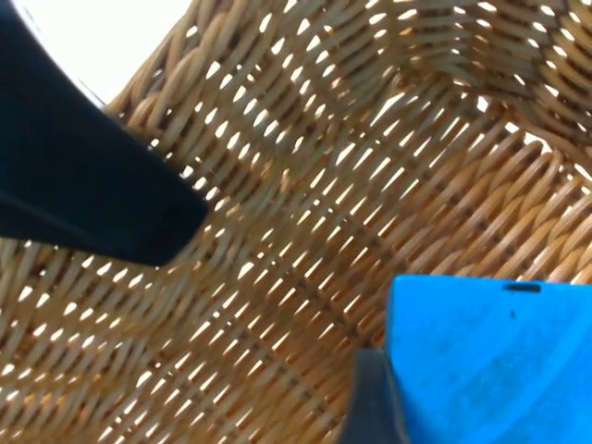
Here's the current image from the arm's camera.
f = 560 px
1. How far back from the lens is the point at column 236, row 156 in centimetres? No need to be exact.
approx. 16 centimetres
2. the camera and the point at column 91, row 173 more than 30 centimetres apart? (Y/N)
N
3. Does the point at column 547, row 378 appear closer to the camera than the point at column 238, row 149 in this picture? (Y/N)
Y
4. Depth reading at the point at column 497, row 323 in centimetres? No need to be exact.
approx. 11 centimetres
5. How far from the point at column 238, row 149 is the point at column 497, row 323 in centimetres? No need to be exact.
approx. 8 centimetres
6. In this picture, how far from the camera is the point at column 485, row 397 in centimetres? No need to be exact.
approx. 11 centimetres
